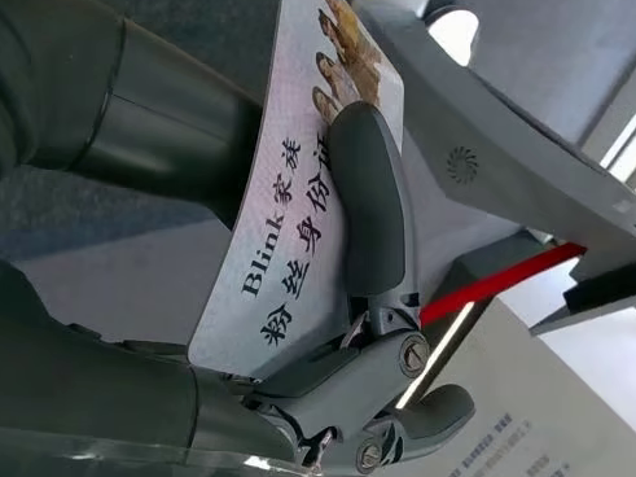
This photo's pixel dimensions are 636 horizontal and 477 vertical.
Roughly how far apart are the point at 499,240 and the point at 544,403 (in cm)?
106.1

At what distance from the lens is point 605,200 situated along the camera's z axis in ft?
3.69

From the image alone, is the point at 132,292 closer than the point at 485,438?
Yes

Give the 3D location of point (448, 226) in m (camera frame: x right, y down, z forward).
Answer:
(0.684, -0.063, 2.852)

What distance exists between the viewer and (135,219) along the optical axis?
56.97 inches

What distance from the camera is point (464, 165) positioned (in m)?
1.29

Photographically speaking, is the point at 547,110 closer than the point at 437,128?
No

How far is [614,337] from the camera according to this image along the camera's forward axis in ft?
10.24

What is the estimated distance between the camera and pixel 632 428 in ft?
8.45

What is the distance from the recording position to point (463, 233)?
3.04m

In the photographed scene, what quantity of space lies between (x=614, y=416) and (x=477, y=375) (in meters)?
0.77

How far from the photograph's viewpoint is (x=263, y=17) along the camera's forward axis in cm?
127.6

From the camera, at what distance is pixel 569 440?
9.153 feet

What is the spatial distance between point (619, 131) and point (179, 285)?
2789mm

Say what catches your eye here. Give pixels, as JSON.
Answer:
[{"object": "ID card", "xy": [298, 198]}]

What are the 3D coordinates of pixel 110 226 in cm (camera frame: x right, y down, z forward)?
(-49.8, -2.8, 140.7)

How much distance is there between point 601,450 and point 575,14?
6.865 ft

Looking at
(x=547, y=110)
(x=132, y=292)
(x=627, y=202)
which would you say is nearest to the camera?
(x=627, y=202)
